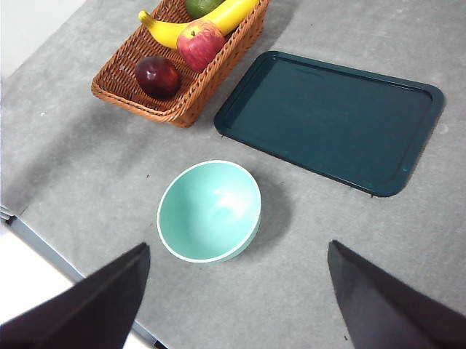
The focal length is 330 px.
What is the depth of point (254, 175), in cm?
42.6
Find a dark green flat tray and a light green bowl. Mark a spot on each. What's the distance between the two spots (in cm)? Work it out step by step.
Dark green flat tray: pixel (331, 120), depth ≈ 42.8 cm
Light green bowl: pixel (210, 211), depth ≈ 41.6 cm
Difference across the image ≈ 19.6 cm
Depth difference = 42.8 − 41.6 = 1.2 cm
Total distance = √(difference across the image² + depth difference²) = √(19.6² + 1.2²) = 19.6 cm
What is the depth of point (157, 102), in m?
0.534
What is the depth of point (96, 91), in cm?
50.6
